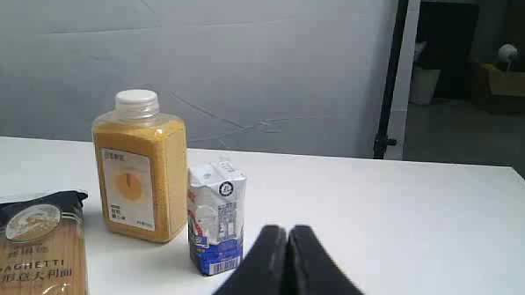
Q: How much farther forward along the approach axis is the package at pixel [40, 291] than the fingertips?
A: 20.5 cm
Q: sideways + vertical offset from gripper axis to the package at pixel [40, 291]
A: left 19.9 cm and down 15.8 cm
